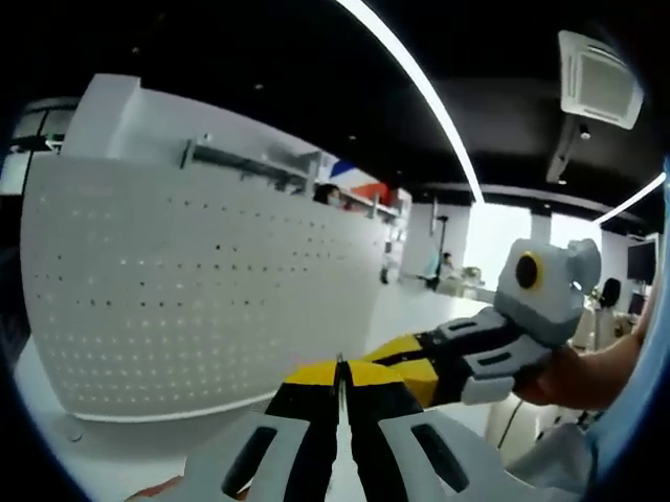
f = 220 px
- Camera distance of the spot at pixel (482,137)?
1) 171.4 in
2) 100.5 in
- 2
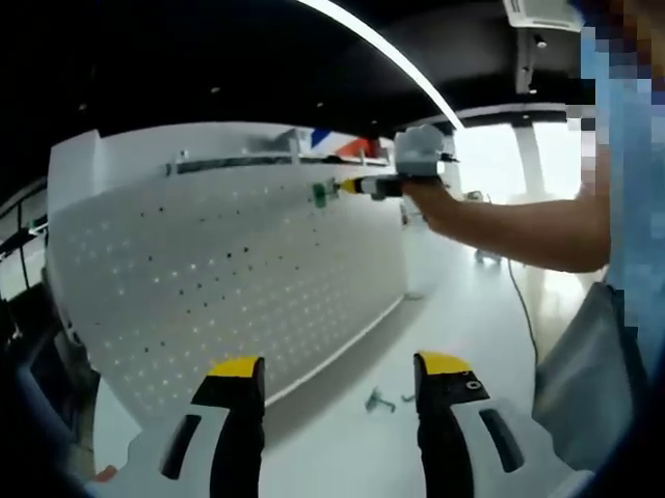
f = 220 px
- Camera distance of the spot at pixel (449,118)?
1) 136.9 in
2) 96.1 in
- 1
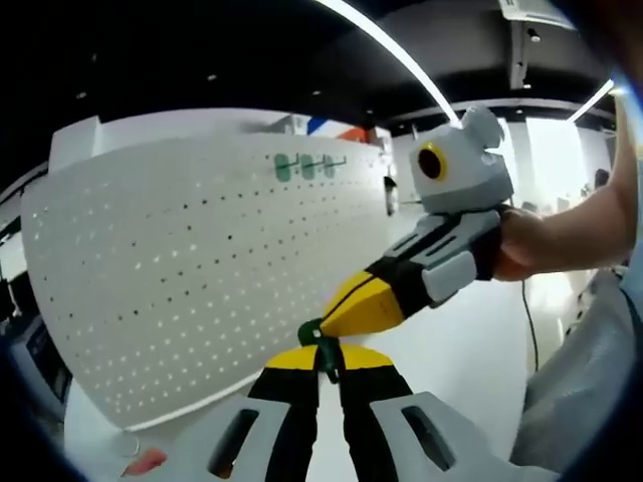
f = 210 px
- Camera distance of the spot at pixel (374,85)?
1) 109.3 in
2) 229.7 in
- 1
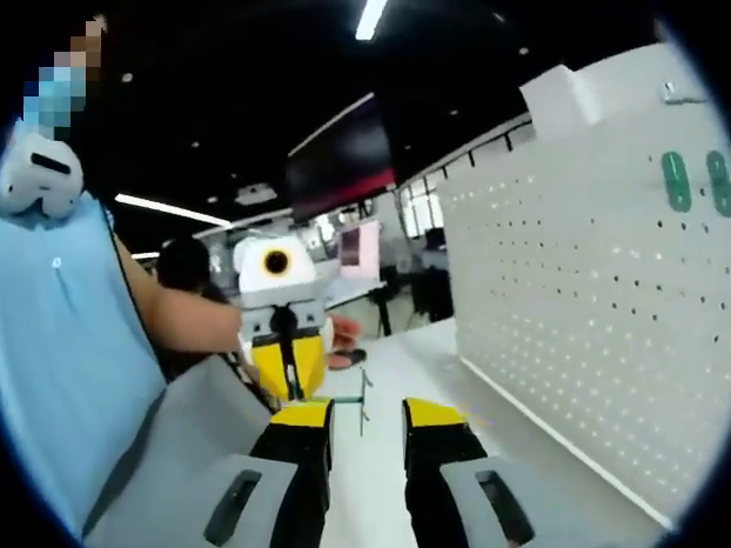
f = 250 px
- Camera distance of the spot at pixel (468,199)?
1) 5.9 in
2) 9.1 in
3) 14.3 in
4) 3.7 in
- 3
